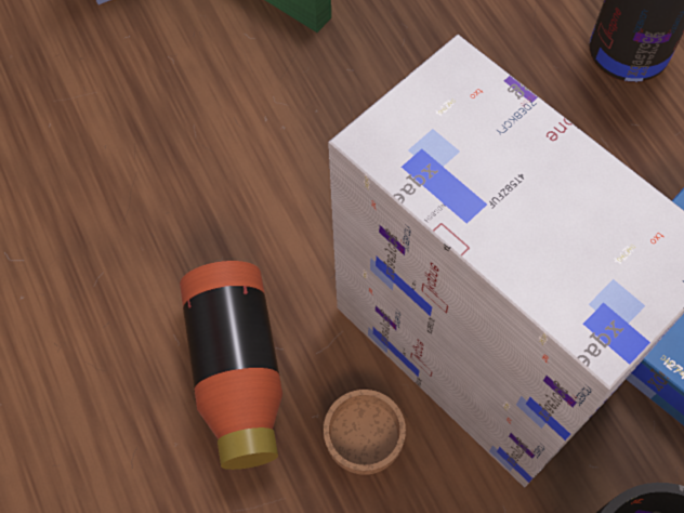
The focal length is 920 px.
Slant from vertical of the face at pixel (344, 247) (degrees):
0
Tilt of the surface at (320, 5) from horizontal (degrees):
90
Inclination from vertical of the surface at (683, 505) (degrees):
1
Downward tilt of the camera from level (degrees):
65
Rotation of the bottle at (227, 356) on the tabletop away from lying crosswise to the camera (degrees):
79
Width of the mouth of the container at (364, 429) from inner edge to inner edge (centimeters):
4
